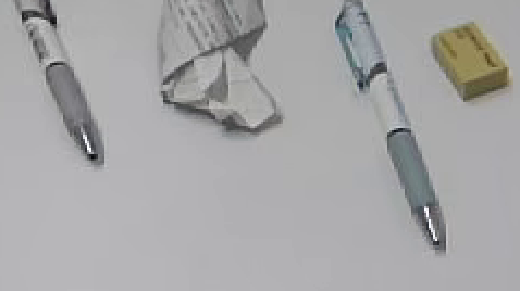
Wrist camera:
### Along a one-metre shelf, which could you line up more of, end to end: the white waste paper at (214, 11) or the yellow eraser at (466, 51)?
the yellow eraser

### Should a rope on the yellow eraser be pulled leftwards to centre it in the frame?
yes

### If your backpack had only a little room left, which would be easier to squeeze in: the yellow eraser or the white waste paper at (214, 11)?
the yellow eraser

